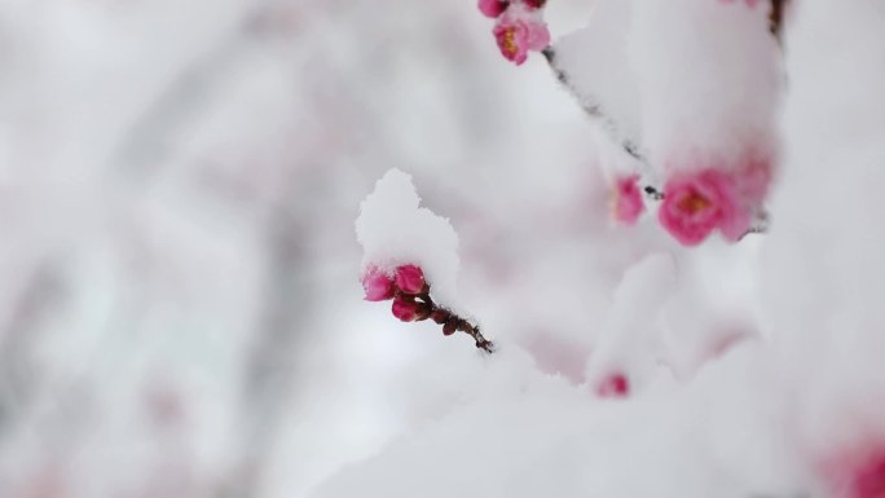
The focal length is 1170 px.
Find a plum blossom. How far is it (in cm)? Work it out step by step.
Position in the image: (703, 207)
Endpoints: (661, 206), (748, 210)
Size in pixels = √((748 − 661)² + (210 − 206)²) = 87 px
Physical size ≈ 2.0 cm
Distance from the camera = focal length × physical size / size in pixels = 1170 × 2.0 / 87 = 26.9 cm
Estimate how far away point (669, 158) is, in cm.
26.2
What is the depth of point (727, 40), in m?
0.253
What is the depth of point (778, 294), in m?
0.232
